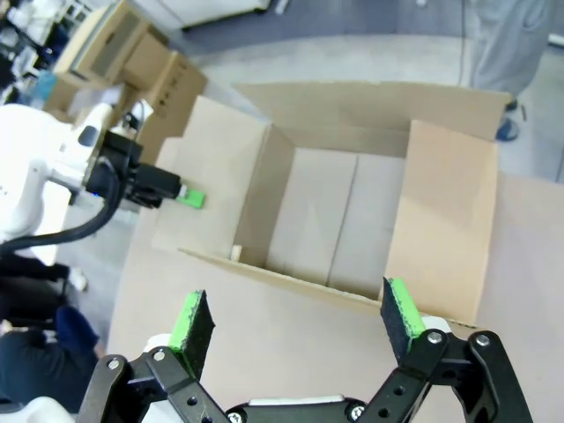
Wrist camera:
Between the surface at (223, 381) and the surface at (335, 55), the one closer to the camera is the surface at (223, 381).
Looking at the surface at (547, 211) and the surface at (248, 15), the one further back is the surface at (248, 15).
From the viewpoint of this photo, the surface at (344, 358) is 47 cm away.
The surface at (195, 85) sits 201 cm from the camera.
In the real scene, the surface at (335, 55) and the surface at (344, 358) are separated by 170 cm, point to point.
Judging by eye, the surface at (257, 195) is 51 cm from the camera.
A string stretched from the surface at (257, 195) to the surface at (547, 211) would measure 47 cm.
The 3D distance between the surface at (248, 15) and the surface at (195, 85) comes to 75 cm.
